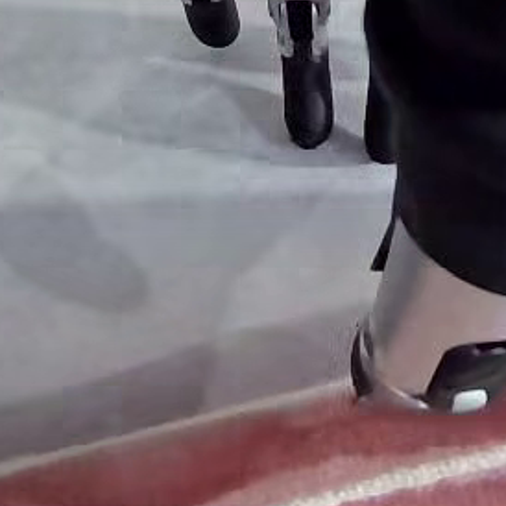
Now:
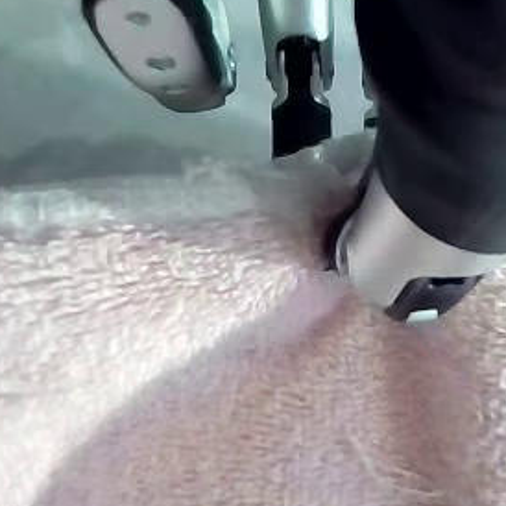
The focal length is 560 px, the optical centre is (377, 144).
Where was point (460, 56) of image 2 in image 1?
on the gripper
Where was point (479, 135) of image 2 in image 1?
on the gripper
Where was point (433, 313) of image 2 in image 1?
on the gripper
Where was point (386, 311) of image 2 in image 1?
on the gripper
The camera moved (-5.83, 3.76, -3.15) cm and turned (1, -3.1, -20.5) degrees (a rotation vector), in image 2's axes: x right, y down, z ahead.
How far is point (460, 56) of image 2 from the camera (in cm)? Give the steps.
In image 1: it moves with the camera, so can't triangulate
Depth by eye ~ 6.5 cm
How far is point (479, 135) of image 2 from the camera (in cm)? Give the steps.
In image 1: it moves with the camera, so can't triangulate
Depth by eye ~ 7.2 cm
